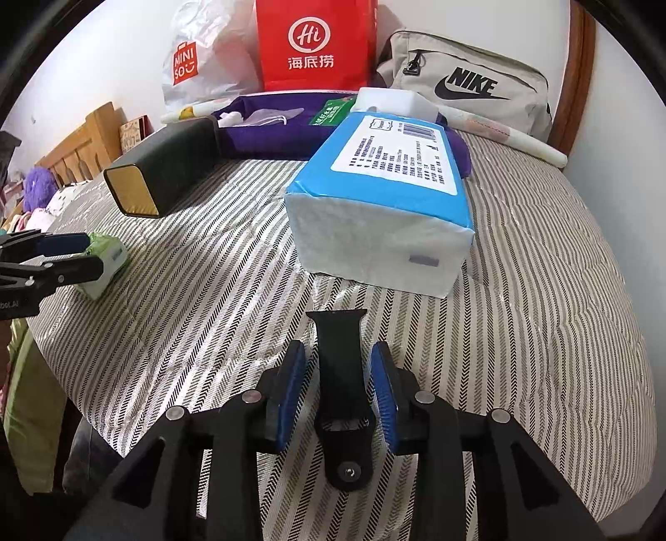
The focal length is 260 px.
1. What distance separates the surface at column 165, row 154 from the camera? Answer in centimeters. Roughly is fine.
17
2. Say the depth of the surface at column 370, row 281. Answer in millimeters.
145
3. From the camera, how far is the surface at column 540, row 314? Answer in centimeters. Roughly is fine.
14
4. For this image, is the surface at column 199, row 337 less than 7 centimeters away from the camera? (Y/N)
N
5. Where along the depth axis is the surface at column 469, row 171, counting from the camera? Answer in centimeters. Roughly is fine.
22
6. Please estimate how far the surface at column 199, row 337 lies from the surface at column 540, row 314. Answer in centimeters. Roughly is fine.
22
